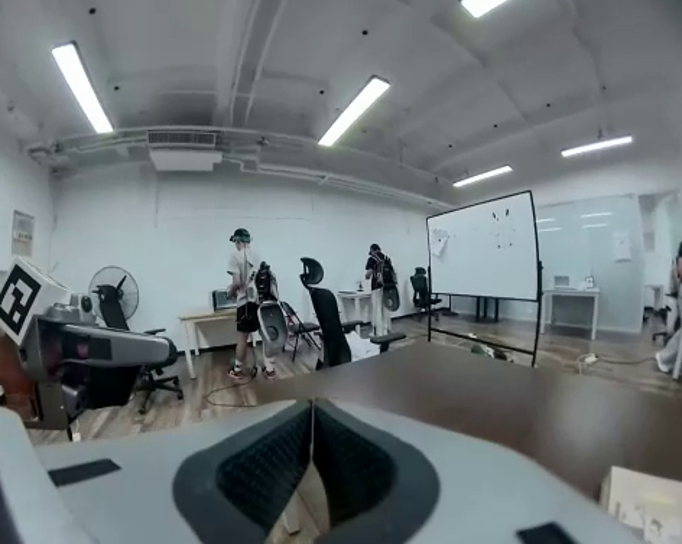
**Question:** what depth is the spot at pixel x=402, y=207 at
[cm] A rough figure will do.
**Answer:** Somewhere near 506 centimetres.

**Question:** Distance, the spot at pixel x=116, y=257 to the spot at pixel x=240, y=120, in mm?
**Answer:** Estimated: 2720 millimetres.

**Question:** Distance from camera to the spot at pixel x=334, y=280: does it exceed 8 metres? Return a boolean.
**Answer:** False

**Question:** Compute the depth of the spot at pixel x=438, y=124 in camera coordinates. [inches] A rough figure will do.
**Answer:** It's roughly 138 inches from the lens.

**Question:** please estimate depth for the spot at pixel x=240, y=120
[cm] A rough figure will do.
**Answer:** Around 271 centimetres.

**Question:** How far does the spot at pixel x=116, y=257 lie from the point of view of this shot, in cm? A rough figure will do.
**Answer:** About 220 centimetres from the camera.

